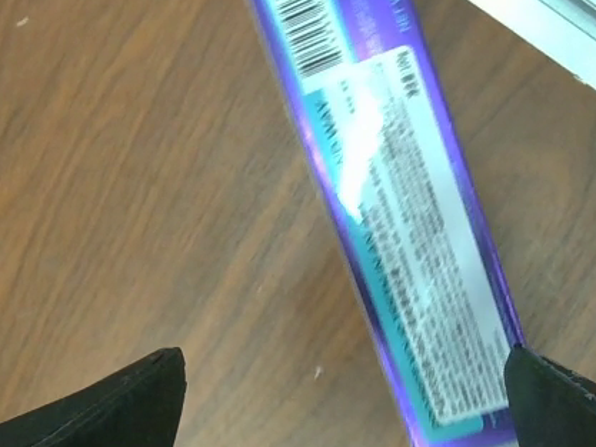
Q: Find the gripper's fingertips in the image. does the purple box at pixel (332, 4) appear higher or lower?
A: higher
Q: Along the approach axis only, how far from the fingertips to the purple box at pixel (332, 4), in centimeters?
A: around 9.6 cm
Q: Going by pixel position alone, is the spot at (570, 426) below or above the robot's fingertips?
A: below
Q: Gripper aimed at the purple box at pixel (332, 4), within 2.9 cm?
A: nope
